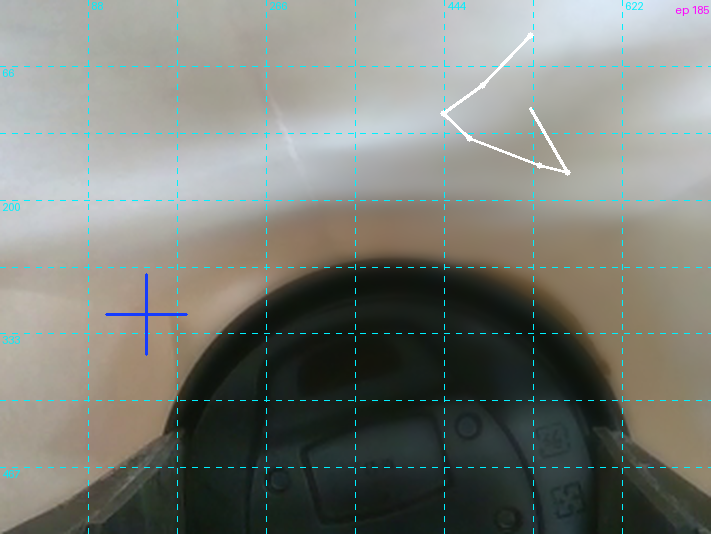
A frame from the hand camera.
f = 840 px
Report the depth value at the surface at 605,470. 5.3 inches.
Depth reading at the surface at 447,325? 6.0 inches.
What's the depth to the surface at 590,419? 5.8 inches.
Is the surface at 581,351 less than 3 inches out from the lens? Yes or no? No.
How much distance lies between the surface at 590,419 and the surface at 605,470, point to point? 0.6 inches.
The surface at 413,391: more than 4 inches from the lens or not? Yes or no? Yes.
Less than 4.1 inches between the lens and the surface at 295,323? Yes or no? No.
